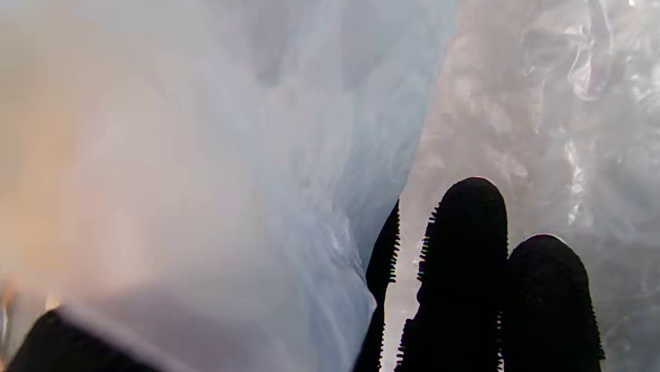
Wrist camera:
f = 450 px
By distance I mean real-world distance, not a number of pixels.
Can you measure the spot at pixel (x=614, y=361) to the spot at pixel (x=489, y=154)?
3.0 inches
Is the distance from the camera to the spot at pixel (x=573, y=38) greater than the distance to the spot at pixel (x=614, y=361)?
Yes
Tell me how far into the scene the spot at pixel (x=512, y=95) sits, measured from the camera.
6.4 inches
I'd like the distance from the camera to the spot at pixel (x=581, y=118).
5.4 inches
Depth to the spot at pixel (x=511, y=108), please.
6.3 inches
